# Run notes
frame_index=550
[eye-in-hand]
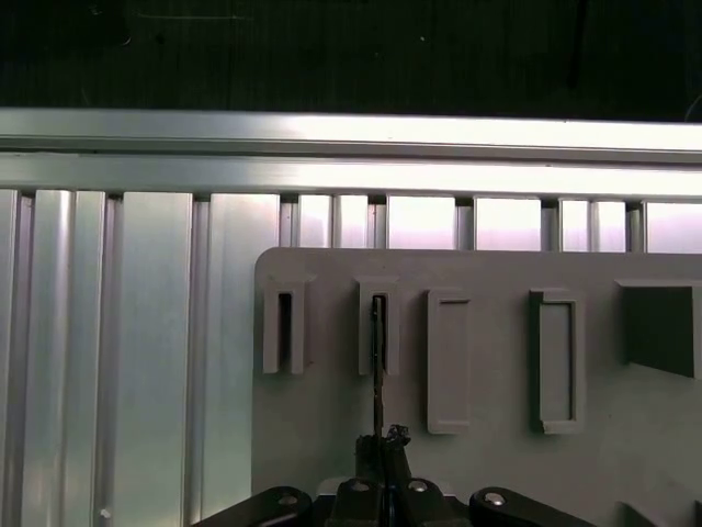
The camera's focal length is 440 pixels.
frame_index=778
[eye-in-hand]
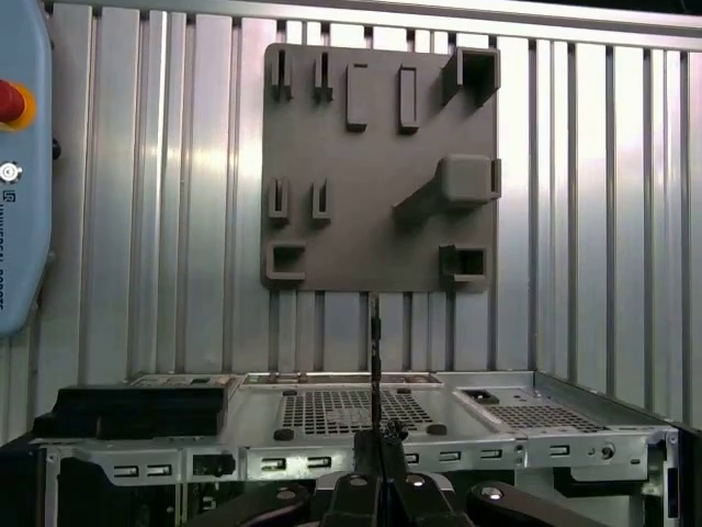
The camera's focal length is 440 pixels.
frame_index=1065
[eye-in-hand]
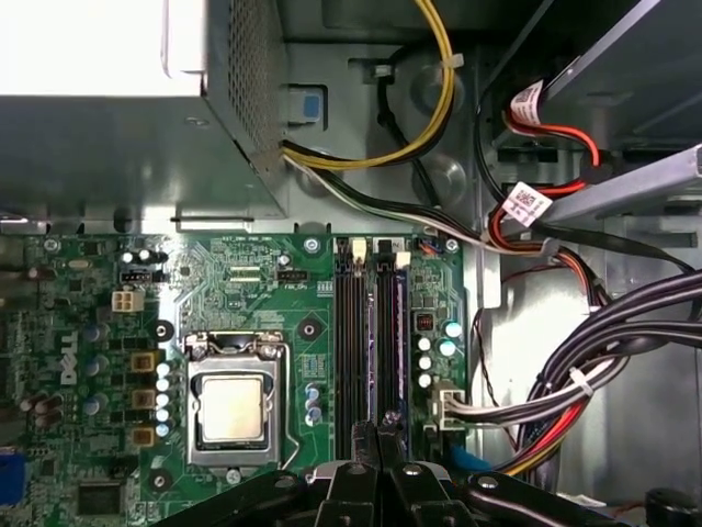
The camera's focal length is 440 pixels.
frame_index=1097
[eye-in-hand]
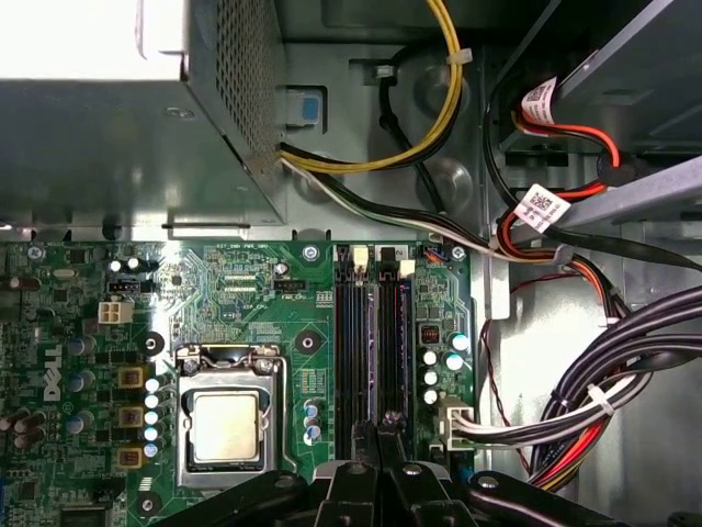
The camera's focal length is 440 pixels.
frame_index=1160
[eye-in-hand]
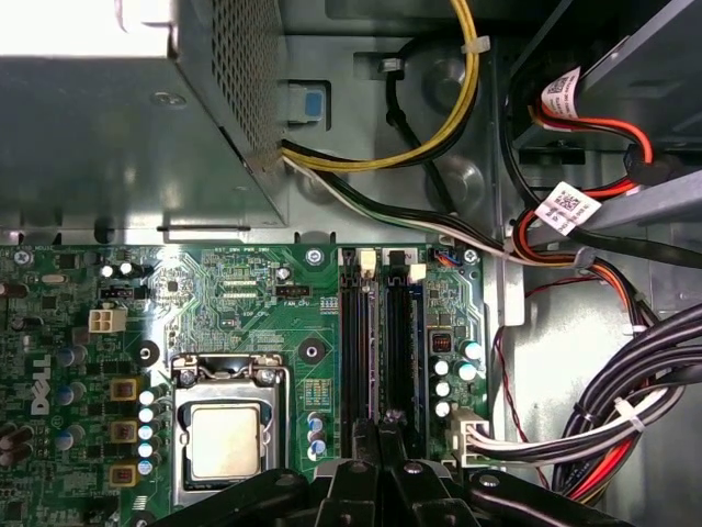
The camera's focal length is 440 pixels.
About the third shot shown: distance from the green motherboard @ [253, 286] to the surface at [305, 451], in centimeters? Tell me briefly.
Roughly 8.8 cm in a straight line.
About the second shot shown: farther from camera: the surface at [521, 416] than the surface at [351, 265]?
no
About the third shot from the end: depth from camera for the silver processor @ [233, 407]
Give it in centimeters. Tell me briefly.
Approximately 21.4 cm.
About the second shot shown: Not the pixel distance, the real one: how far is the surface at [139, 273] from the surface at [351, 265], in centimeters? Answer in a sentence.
My estimate is 18.0 cm.
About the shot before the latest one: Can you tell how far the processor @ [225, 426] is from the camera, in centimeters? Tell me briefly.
Roughly 20.1 cm.
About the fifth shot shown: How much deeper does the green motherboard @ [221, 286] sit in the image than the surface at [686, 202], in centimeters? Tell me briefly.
Something like 9.9 cm.
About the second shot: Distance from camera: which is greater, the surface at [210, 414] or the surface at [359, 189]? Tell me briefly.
the surface at [359, 189]
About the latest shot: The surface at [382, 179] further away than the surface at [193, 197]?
yes
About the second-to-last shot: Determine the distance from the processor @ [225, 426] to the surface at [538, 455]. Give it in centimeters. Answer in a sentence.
I'd say 13.5 cm.
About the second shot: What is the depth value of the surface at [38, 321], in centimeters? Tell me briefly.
Maybe 35.7 cm.
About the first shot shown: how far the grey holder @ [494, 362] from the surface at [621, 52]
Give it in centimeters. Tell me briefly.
~119.5 cm
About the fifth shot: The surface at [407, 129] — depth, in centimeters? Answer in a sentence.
The camera is 21.6 cm from the surface at [407, 129].
